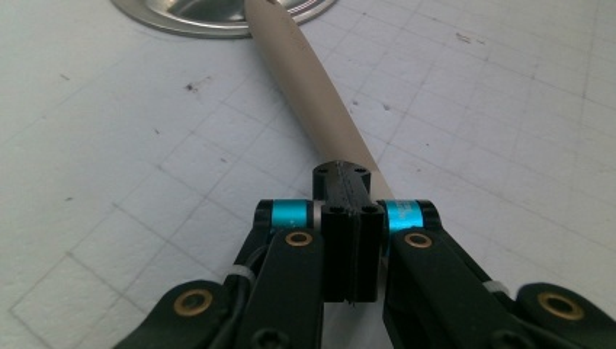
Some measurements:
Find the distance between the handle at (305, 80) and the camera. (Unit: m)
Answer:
0.120
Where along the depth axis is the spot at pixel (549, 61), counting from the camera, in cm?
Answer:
16.7
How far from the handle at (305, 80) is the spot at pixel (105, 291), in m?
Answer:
0.097
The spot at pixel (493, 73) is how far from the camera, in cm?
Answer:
16.0
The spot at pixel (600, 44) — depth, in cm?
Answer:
17.8
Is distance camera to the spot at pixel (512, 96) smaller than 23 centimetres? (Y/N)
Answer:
Y
